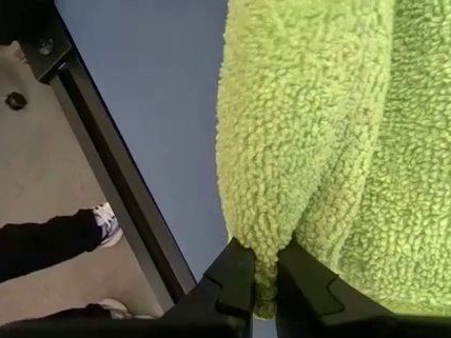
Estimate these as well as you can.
How far in the gripper's pointing direction does the towel at column 391, row 148 lie beyond the fingertips?
0.6 cm
